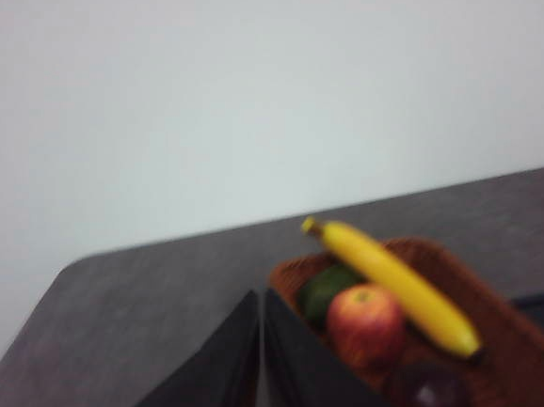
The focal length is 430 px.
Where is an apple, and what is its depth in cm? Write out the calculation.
Position in the image: (364, 317)
Opposite edges: (365, 284), (365, 367)
Span in pixels = 367 - 284 = 83 px
True span: about 7.1 cm
Distance from the camera = focal length * true span / span in pixels = 430 * 7.1 / 83 = 36.8 cm
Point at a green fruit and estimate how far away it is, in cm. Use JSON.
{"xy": [314, 297], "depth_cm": 42.6}
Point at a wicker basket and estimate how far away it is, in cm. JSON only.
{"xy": [513, 382], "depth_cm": 33.7}
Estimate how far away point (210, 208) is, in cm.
75.0
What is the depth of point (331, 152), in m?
0.743
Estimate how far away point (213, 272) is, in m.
0.632
